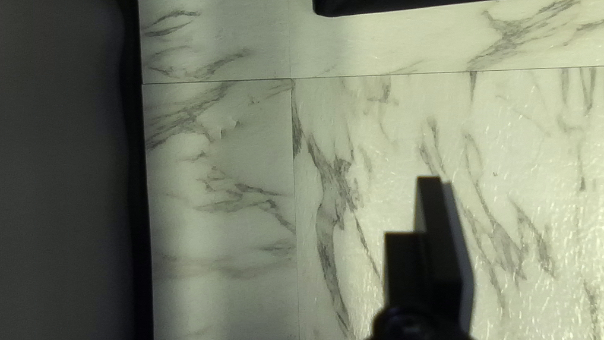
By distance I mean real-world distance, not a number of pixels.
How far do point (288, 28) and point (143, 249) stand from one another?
0.895ft

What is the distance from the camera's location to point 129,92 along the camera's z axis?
68.2cm

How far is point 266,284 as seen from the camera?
25.90 inches

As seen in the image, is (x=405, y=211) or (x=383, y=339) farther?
(x=405, y=211)

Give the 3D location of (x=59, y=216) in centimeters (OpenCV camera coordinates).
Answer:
(-21.4, 4.2, 59.0)

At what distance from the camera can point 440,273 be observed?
0.347ft

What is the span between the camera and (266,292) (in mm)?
658

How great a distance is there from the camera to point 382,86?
24.62 inches

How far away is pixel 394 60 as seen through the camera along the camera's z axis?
2.041ft

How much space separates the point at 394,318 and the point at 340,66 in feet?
1.80

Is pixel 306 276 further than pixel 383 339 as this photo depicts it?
Yes

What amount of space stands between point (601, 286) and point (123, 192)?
48.5cm

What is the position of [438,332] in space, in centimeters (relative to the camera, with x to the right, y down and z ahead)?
(2.1, 2.5, 9.8)

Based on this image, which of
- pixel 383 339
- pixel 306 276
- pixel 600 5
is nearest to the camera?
pixel 383 339

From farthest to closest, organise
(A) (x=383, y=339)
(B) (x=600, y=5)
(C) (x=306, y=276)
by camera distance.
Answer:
(C) (x=306, y=276)
(B) (x=600, y=5)
(A) (x=383, y=339)

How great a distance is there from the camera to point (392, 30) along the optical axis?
621mm

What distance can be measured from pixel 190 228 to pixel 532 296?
13.80 inches

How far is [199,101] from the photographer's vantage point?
2.193 feet

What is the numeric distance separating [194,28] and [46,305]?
298 millimetres

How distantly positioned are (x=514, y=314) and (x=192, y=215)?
13.36 inches

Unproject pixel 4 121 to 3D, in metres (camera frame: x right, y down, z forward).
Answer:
(-0.231, -0.037, 0.529)

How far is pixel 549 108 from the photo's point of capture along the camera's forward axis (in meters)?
0.59
